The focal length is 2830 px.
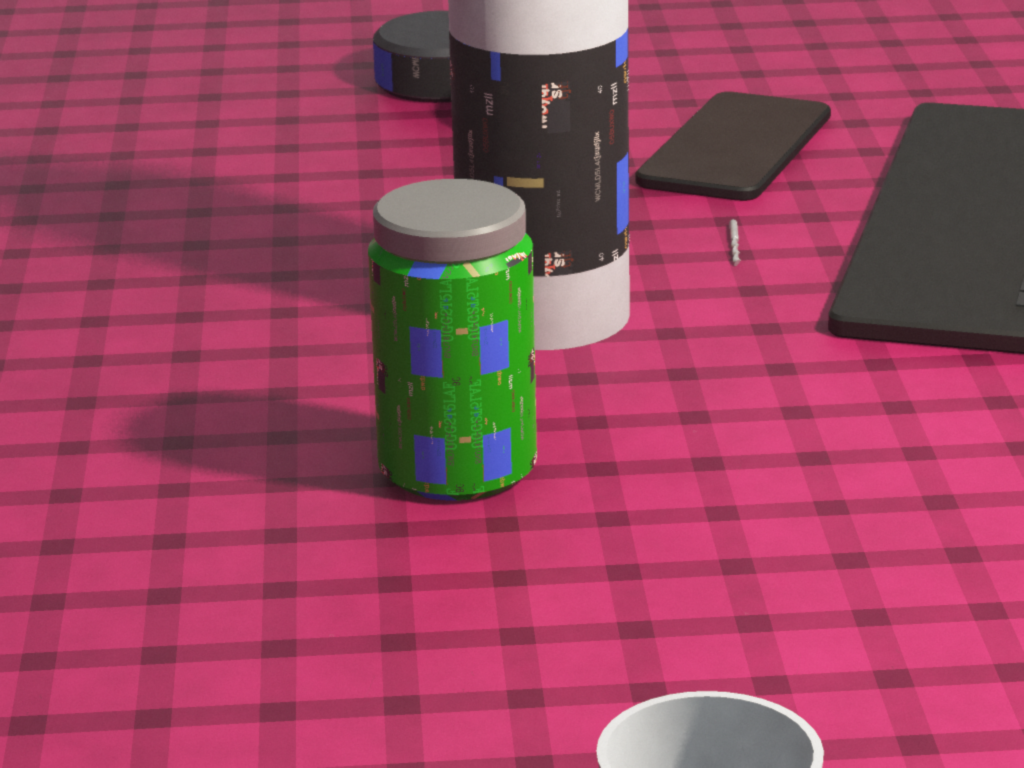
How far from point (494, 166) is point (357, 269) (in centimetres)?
16.0

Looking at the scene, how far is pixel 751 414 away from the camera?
1.345 meters

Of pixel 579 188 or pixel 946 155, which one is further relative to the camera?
pixel 946 155

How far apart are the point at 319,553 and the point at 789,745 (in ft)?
1.203

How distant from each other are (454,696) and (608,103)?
0.372 meters

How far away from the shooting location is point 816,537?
4.046 feet

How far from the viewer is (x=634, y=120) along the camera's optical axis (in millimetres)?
1717

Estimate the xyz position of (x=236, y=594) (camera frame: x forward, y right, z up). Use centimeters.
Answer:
(119.9, -11.7, -8.9)

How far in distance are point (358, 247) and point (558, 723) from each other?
19.67 inches

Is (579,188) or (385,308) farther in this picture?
(579,188)

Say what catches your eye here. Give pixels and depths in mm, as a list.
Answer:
- jar [453,338]: 1231 mm

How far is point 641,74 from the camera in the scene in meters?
1.794

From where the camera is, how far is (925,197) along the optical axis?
5.119 feet

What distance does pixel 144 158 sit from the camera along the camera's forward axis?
167.7 centimetres

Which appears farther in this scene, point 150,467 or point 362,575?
point 150,467

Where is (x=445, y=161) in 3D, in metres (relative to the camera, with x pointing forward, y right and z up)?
(1.661, -0.039, 0.131)

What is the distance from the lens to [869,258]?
148.4cm

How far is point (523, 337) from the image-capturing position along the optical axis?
4.106ft
